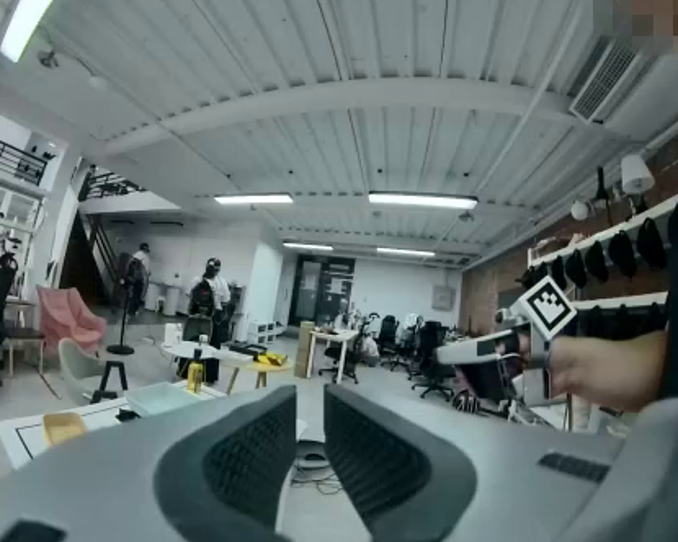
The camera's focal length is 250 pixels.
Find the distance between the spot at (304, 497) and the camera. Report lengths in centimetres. 123.1 centimetres.
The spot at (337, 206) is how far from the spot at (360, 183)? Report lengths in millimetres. 873 millimetres.
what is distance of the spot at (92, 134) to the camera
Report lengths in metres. 2.063 metres.
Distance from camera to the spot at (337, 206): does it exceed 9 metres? No.
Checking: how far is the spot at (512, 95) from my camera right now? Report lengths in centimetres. 137.5 centimetres.
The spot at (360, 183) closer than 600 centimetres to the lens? Yes.
